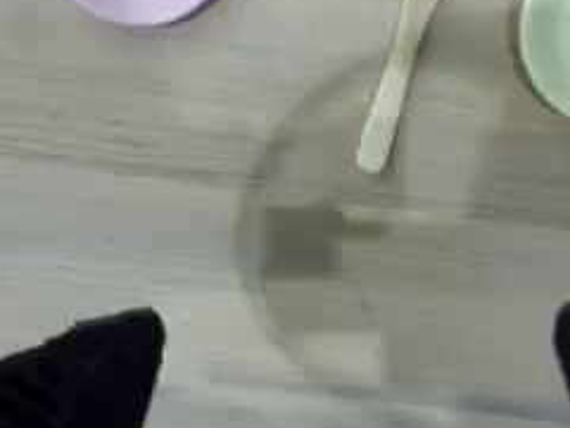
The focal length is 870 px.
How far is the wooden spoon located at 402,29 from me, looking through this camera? About 0.364 meters
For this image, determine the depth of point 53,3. About 0.381 meters
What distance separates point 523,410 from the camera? About 0.380 meters
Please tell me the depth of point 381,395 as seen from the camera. About 0.387 meters
